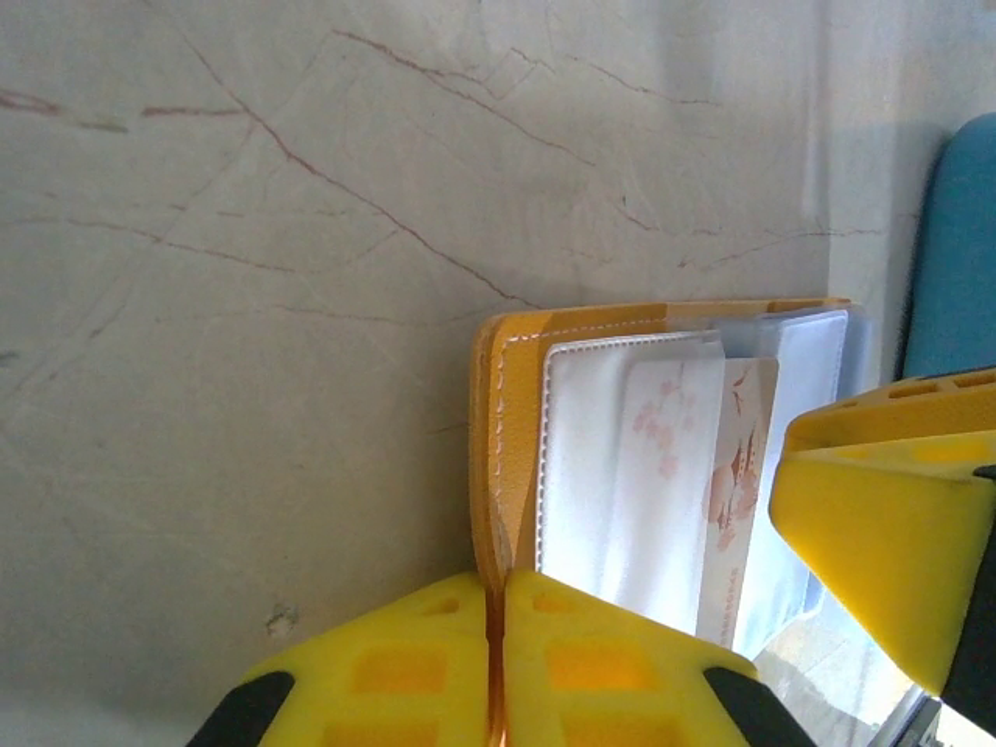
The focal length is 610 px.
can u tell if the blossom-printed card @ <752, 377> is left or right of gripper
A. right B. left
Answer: A
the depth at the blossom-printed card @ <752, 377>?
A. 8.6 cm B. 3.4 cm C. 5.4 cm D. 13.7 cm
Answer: D
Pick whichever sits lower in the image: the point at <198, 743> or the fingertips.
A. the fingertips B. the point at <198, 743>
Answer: B
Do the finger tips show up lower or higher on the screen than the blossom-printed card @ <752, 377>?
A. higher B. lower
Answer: B
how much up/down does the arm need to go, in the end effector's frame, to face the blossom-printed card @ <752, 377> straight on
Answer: up by 1.2 cm
